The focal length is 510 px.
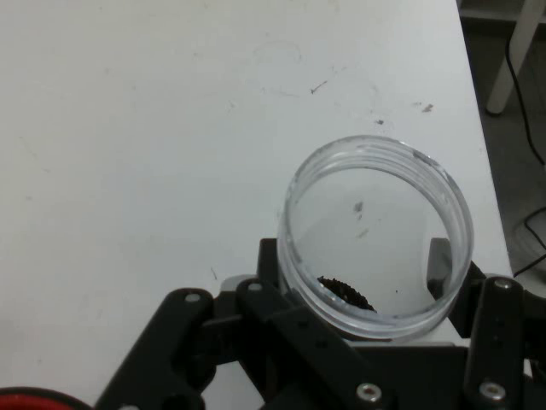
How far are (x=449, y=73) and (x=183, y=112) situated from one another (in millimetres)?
249

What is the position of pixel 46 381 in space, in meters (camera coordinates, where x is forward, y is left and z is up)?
(0.325, 0.142, -0.110)

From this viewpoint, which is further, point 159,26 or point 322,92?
point 159,26

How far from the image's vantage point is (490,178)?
0.41 metres

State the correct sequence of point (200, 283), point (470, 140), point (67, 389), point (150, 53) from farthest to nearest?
point (150, 53) > point (470, 140) > point (200, 283) > point (67, 389)

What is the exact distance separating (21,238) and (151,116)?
0.15m

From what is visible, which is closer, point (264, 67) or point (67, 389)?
point (67, 389)

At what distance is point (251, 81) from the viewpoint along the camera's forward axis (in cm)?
48.7

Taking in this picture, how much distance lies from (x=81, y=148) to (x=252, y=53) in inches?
7.46

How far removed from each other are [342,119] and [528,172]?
0.80 m

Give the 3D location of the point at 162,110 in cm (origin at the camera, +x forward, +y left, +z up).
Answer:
(46.6, 10.0, 8.5)

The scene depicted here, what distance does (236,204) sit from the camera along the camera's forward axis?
1.318ft

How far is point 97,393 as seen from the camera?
32.0 cm

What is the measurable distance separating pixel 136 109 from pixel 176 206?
0.388ft

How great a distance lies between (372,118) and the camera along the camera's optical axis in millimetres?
455

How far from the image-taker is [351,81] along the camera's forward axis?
485mm

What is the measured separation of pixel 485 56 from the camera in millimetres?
1321

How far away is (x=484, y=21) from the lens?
4.472 ft

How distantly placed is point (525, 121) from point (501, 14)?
23.1 centimetres

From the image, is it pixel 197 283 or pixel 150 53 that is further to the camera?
pixel 150 53

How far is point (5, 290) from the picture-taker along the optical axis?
1.186 feet

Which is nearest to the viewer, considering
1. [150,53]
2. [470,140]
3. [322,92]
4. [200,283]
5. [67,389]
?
[67,389]

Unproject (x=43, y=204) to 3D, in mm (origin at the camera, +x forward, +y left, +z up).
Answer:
(405, 179, 0)
